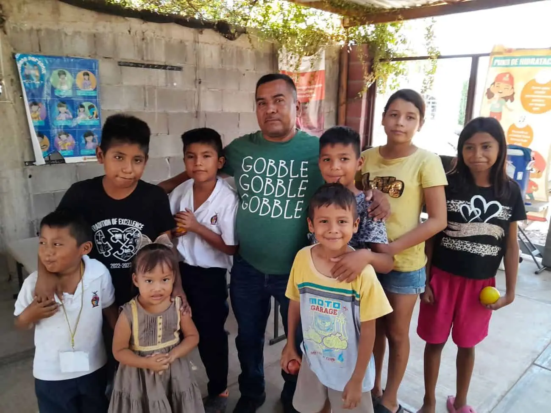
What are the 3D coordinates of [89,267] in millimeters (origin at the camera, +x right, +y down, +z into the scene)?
(-758, 247, 1650)

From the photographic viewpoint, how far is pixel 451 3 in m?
4.24

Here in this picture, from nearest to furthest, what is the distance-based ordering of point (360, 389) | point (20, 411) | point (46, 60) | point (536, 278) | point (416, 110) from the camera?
point (360, 389) → point (416, 110) → point (20, 411) → point (46, 60) → point (536, 278)

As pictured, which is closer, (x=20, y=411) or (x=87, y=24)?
(x=20, y=411)

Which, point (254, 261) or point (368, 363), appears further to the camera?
point (254, 261)

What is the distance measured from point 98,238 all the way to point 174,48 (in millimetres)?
2972

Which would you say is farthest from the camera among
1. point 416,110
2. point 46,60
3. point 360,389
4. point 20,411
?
point 46,60

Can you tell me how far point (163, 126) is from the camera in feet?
13.5

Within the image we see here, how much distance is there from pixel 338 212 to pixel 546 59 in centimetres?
433

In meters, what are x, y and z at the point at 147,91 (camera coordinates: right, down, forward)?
(-1.25, -1.13, 3.96)

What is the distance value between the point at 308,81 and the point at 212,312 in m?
4.21

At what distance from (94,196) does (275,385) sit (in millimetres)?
1553

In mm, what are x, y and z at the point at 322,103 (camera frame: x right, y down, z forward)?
(656, -1436, 5676)

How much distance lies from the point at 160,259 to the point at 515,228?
1.66m

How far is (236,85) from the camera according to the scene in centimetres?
467

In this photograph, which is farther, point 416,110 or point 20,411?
point 20,411

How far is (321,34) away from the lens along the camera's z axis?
536cm

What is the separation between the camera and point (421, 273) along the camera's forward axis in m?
1.93

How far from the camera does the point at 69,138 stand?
11.5 feet

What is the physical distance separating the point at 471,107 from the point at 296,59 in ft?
7.52

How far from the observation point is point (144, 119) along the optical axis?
13.1 ft

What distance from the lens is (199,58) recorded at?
14.1ft

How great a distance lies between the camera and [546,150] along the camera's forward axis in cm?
469
